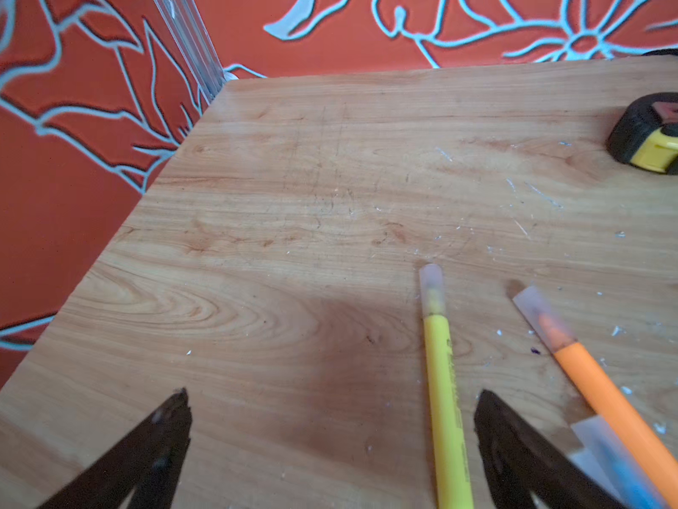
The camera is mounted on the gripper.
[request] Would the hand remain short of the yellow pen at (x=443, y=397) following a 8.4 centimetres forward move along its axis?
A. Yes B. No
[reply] B
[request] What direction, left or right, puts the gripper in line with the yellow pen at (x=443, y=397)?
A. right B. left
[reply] A
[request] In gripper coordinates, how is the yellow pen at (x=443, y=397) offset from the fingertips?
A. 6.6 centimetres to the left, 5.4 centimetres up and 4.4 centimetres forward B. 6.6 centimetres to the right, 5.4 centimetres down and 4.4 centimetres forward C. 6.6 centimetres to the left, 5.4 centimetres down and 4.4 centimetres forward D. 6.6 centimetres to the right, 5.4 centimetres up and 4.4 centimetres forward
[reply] B
